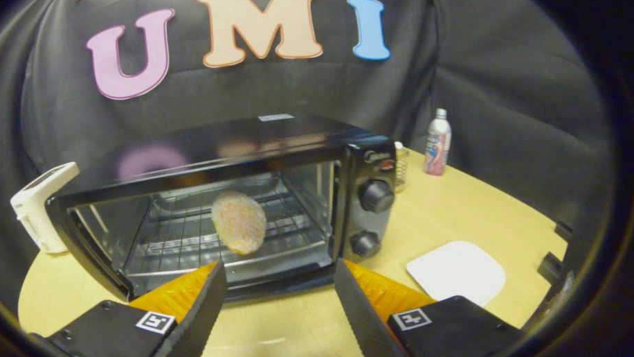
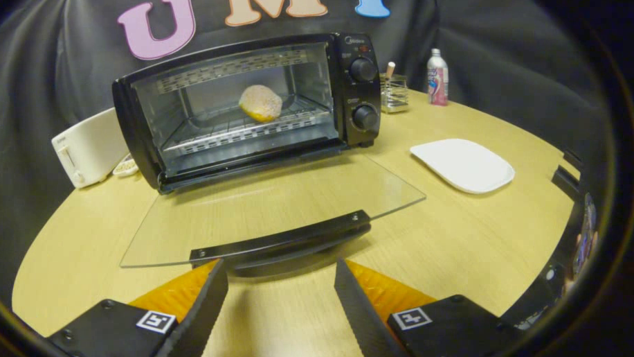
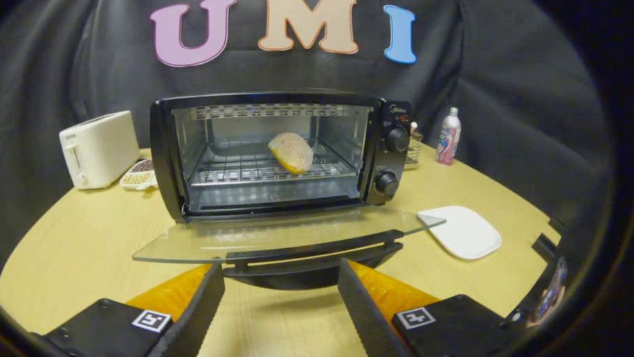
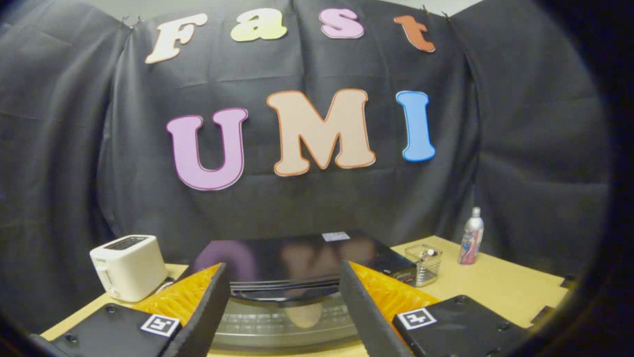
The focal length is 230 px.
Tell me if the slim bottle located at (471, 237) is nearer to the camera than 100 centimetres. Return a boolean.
true
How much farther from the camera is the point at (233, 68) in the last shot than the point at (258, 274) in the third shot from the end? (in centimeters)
50.8
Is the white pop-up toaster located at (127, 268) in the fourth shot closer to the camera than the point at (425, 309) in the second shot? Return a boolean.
false
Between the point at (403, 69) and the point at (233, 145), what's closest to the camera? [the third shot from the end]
point at (233, 145)
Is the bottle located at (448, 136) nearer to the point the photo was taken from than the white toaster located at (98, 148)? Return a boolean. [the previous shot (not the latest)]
false
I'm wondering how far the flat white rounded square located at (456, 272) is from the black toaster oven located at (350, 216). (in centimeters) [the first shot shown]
19.7
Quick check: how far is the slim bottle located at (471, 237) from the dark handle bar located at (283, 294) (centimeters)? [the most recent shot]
56.2
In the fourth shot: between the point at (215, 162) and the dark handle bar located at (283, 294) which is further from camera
point at (215, 162)
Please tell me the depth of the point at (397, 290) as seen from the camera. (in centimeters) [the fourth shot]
10.0
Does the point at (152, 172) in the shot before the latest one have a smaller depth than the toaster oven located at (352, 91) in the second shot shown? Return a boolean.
false
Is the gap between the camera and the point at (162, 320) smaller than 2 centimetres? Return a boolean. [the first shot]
false
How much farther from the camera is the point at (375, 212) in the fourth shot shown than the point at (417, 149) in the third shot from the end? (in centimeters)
45.4
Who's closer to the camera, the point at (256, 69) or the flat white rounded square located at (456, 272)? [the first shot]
flat white rounded square located at (456, 272)
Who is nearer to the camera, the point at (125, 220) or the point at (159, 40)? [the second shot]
point at (125, 220)
